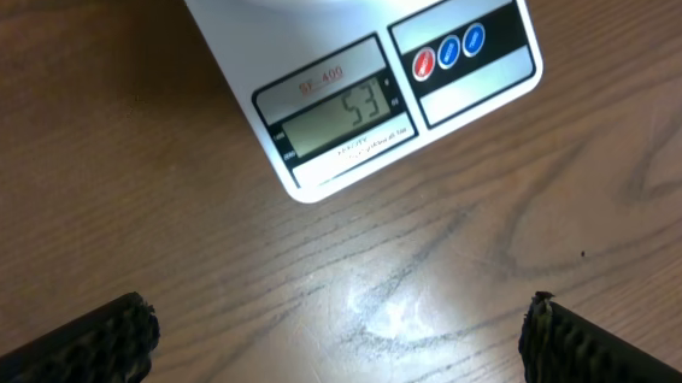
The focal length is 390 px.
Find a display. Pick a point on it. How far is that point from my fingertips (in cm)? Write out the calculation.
Where the fingertips would meet: pixel (340, 323), depth ≈ 9.5 cm
Display: pixel (356, 110), depth ≈ 19.2 cm
Ahead = object depth − fingertip depth = 19.2 − 9.5 = 9.7 cm
Right of the fingertips ≈ 0.6 cm
Down from the fingertips ≈ -7.0 cm
Total distance = √(ahead² + right² + down²) = √(9.7² + 0.6² + (-7.0)²) = 12.0 cm
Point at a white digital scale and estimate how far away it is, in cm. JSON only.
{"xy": [371, 56], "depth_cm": 18.8}
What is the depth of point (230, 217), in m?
0.208
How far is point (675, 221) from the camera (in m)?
0.247
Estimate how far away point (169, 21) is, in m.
0.193
